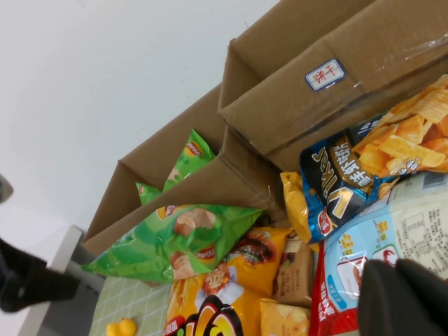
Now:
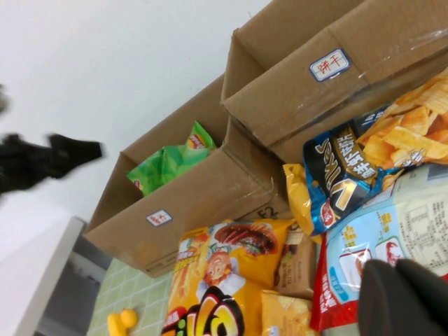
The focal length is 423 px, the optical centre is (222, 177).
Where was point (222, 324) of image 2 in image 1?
[220, 333]
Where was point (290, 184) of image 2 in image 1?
[287, 192]
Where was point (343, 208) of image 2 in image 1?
[340, 217]
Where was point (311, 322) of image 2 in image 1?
[310, 330]
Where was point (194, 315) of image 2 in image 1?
[192, 324]
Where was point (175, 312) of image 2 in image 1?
[174, 321]
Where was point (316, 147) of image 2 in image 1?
[313, 155]
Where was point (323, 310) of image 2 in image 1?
[321, 318]
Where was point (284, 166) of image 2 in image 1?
[281, 174]
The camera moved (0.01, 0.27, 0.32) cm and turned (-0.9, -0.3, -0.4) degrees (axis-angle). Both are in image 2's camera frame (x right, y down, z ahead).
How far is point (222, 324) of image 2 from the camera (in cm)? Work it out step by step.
Match in image 1: (220, 333)
Lens distortion: small
Corrected for the turn = (220, 333) rotated by (0.9, 0.3, 0.4) degrees = (221, 325)
Parallax in x = 221 − 222 = -1 px, too small to triangulate
Estimated depth ≈ 46.0 cm
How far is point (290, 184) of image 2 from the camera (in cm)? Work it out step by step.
Match in image 1: (287, 192)
Lens distortion: small
Corrected for the turn = (287, 192) rotated by (0.9, 0.3, 0.4) degrees = (289, 186)
Parallax in y = 186 − 184 = 2 px, too small to triangulate
Estimated depth ≈ 53.4 cm
